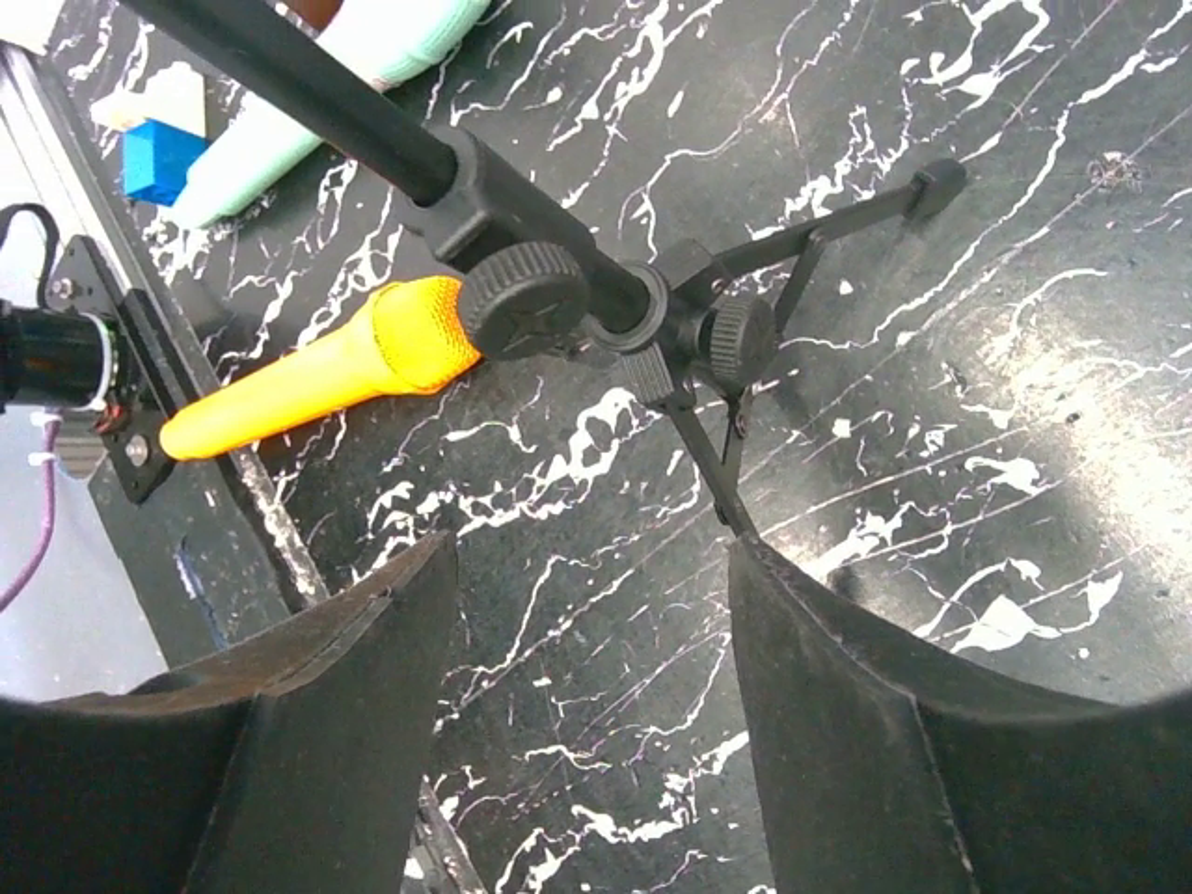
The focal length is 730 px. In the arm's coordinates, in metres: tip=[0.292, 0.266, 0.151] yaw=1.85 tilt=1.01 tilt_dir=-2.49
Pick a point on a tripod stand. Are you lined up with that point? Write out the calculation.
Tripod stand: pixel (541, 284)
Spot straight below the gripper: (778, 523)
Gap right in the image ≈ 0.010 m (measured parallel to the ground, though from here the point appears left of the landing spot)
Gap up in the image ≈ 0.045 m
Image right, in the arm's axes = (cos(yaw), sin(yaw)) = (cos(1.85), sin(1.85)) = (-0.276, 0.961)
Image up, in the arm's axes = (-sin(yaw), cos(yaw)) = (-0.961, -0.276)
Move = gap right × image right + gap up × image up = 0.010 × (-0.276, 0.961) + 0.045 × (-0.961, -0.276) = (-0.046, -0.003) m
New position = tip + move = (0.292, 0.266) + (-0.046, -0.003) = (0.246, 0.263) m
Distance to move = √((-0.046)² + (-0.003)²) = 0.046 m
Lined up (within 0.02 m)? 0.046 ≥ 0.02, so no
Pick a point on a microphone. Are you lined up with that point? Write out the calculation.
Microphone: pixel (403, 345)
Spot straight below the gripper: (778, 523)
Gap right in the image ≈ -0.142 m
Gap up in the image ≈ 0.071 m
Image right, in the arm's axes = (cos(yaw), sin(yaw)) = (cos(1.85), sin(1.85)) = (-0.276, 0.961)
Image up, in the arm's axes = (-sin(yaw), cos(yaw)) = (-0.961, -0.276)
Move = gap right × image right + gap up × image up = -0.142 × (-0.276, 0.961) + 0.071 × (-0.961, -0.276) = (-0.029, -0.156) m
New position = tip + move = (0.292, 0.266) + (-0.029, -0.156) = (0.263, 0.110) m
Distance to move = √((-0.029)² + (-0.156)²) = 0.159 m
Lined up (within 0.02 m)? 0.159 ≥ 0.02, so no
